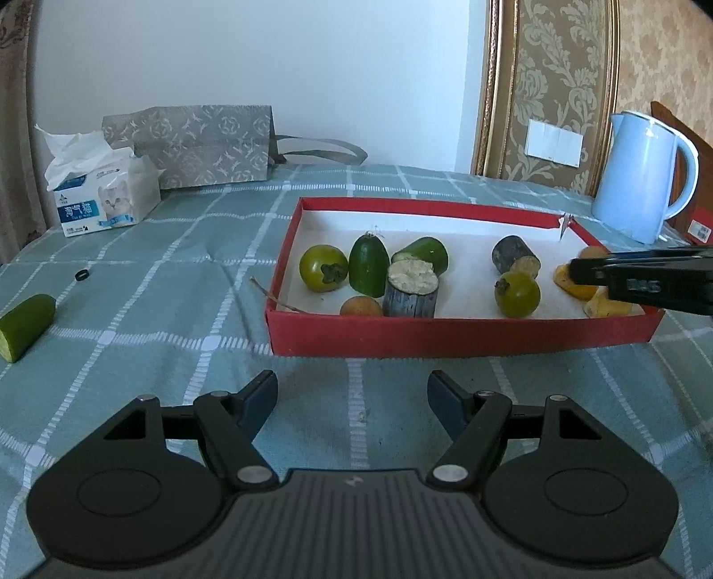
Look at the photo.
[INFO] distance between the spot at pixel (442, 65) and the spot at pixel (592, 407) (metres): 0.758
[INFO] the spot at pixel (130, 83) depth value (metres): 0.557
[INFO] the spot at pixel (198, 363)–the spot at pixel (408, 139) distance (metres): 0.713
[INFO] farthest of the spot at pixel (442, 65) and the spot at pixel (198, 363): spot at pixel (442, 65)
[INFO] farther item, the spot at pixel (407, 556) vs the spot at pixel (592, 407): spot at pixel (592, 407)
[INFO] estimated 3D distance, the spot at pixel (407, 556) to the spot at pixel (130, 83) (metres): 0.955
